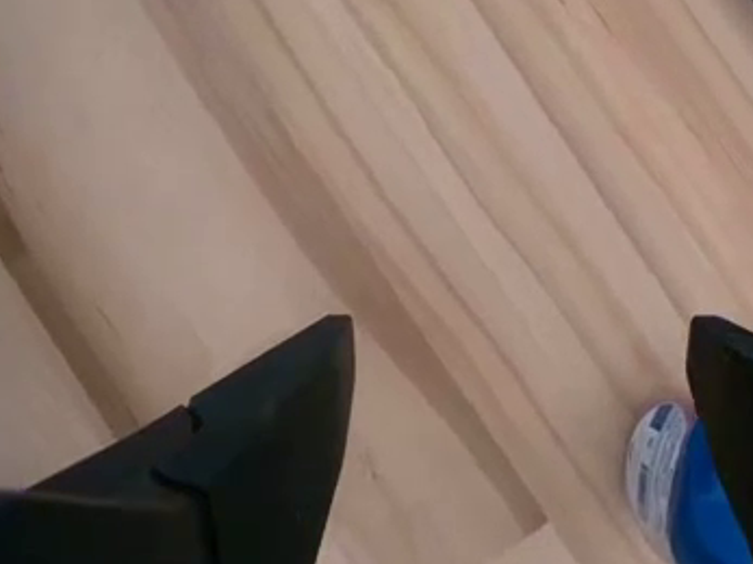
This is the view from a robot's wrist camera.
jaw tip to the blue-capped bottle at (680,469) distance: 215 millimetres
